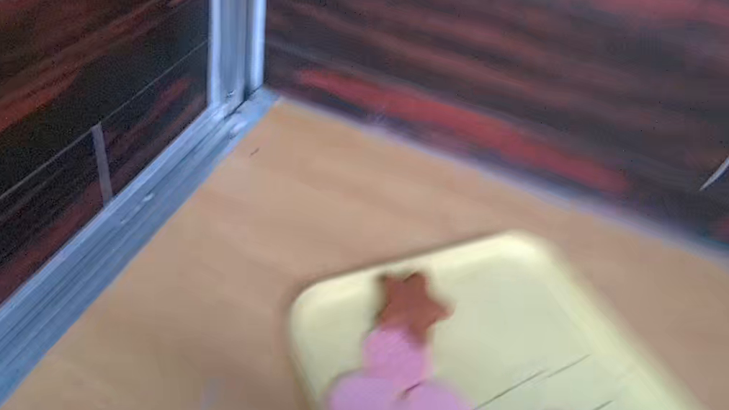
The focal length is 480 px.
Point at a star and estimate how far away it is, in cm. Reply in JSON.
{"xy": [410, 308], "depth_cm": 34.3}
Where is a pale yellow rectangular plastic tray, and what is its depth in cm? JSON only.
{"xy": [526, 326], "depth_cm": 34.5}
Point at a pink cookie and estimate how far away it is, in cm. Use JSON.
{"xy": [362, 398], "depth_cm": 29.0}
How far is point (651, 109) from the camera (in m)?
0.384
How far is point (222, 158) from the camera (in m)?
0.438
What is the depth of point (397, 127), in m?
0.482
